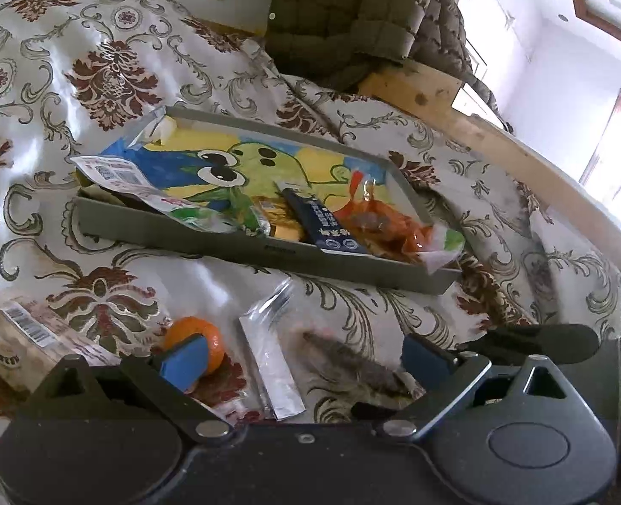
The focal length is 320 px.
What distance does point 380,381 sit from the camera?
20.5 cm

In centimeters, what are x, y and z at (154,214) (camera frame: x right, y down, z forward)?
(-10.9, -2.7, 20.5)

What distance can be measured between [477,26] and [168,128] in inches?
81.08

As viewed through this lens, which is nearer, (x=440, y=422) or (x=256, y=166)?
(x=440, y=422)

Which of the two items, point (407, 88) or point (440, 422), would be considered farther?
point (407, 88)

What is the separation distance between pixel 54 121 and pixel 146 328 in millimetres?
318

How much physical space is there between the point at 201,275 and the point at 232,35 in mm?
899

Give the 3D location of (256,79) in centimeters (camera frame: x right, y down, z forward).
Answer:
(-11.2, -36.0, 58.9)

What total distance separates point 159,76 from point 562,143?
9.714 feet

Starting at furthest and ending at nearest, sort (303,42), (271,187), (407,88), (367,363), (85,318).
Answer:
(303,42) → (407,88) → (271,187) → (367,363) → (85,318)

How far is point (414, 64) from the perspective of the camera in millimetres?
621

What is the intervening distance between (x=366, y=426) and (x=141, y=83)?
52.8cm

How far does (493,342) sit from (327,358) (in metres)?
0.115

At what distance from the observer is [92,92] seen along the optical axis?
33.3 centimetres

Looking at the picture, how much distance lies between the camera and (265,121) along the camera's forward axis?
1.801ft

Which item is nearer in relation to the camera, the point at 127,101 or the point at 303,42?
the point at 127,101

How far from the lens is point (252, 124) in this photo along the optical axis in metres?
0.424

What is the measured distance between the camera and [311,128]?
54.9 cm

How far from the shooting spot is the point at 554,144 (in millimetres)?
2053

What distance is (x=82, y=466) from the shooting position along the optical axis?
3.7 cm

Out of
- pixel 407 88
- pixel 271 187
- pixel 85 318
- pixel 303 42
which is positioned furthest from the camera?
pixel 303 42

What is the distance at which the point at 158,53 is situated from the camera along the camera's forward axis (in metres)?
0.432

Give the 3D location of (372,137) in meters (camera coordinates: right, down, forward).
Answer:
(0.115, -0.213, 0.558)
